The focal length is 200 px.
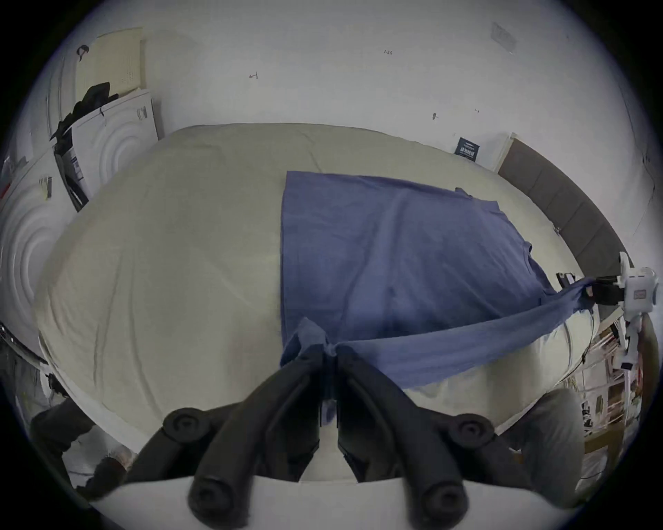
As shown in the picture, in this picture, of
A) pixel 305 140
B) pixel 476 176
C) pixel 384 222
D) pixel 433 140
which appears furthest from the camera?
pixel 433 140

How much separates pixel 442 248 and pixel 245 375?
13.07 inches

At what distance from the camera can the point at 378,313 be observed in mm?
219

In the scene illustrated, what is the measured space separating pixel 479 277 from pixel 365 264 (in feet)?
0.674

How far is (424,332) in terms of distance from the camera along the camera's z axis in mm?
210

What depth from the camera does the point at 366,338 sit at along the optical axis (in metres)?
0.201

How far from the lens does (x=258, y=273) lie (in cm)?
23.1

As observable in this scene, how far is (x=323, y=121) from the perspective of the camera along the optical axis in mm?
837

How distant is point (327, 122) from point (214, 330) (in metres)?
1.053

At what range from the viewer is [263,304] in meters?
0.208

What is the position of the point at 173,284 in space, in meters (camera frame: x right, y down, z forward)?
(-0.207, 0.024, 0.201)

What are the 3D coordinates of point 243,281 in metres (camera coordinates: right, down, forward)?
(-0.106, 0.019, 0.221)

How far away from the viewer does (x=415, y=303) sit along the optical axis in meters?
0.231

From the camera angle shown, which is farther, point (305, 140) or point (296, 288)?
point (305, 140)

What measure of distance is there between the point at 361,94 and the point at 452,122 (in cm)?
55.5

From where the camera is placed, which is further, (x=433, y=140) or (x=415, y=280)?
(x=433, y=140)

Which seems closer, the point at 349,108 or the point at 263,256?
the point at 263,256

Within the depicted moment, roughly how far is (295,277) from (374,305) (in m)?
0.100

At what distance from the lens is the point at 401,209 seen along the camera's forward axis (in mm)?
338

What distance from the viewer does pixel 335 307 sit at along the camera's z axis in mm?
217

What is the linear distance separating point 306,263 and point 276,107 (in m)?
0.988

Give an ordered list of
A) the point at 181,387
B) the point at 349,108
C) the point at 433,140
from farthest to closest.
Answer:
the point at 433,140, the point at 349,108, the point at 181,387

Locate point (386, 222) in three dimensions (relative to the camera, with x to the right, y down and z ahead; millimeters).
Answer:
(89, -72, 308)
